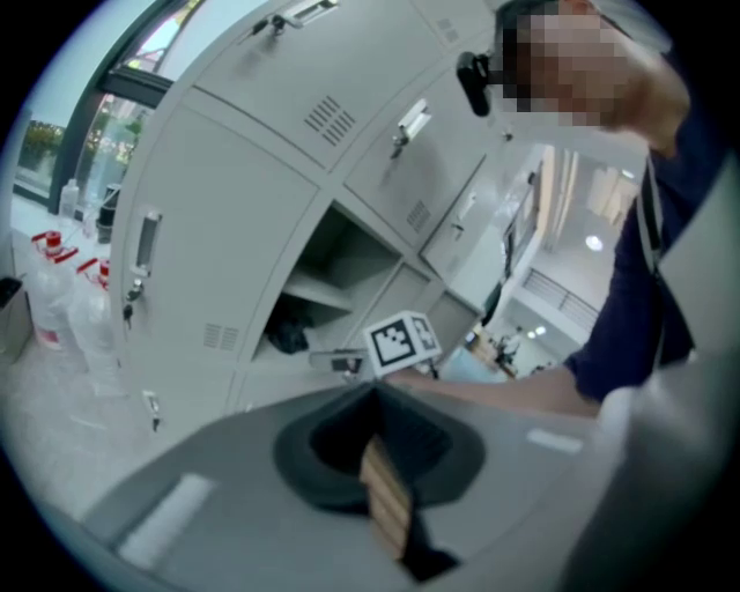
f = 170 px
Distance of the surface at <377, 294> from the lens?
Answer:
47.4 cm.
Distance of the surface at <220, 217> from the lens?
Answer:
19.3 cm.
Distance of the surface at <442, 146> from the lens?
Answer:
32.1 cm.
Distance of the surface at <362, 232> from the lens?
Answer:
61.4 cm.
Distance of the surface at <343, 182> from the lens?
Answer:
26.9 cm.
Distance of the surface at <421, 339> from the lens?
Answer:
20.7 cm.
